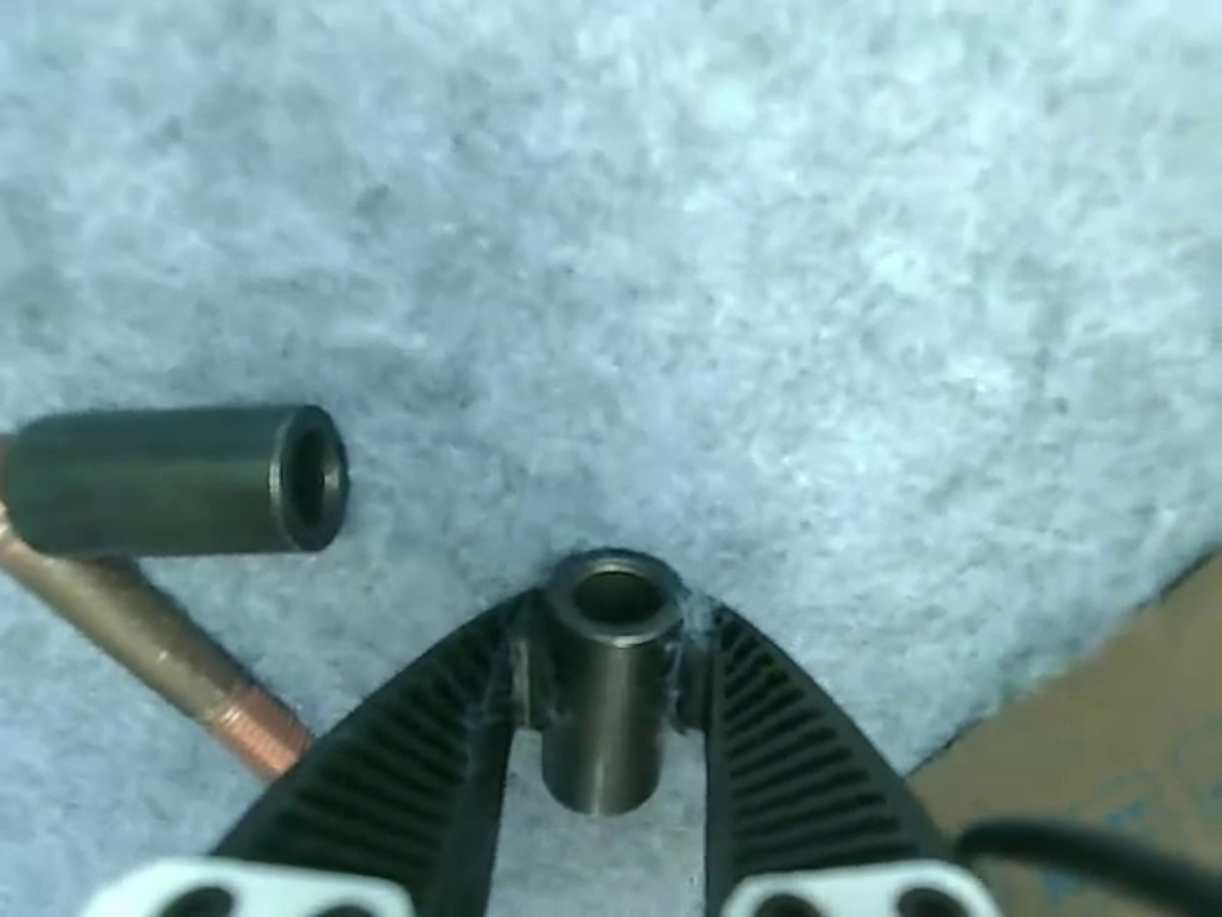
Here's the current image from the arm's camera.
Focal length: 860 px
How distant is the dark metal sleeve at (611, 700) from the copper bolt at (163, 648)?
=> approximately 0.063 m
Does the dark metal sleeve surpass 0.03 m in width?
=> no
Report the longest visible dimension of the dark metal sleeve.
=> approximately 0.037 m
Checking: how far is the dark metal sleeve from my camera right now?
=> approximately 0.108 m
please estimate depth for the copper bolt
=> approximately 0.119 m
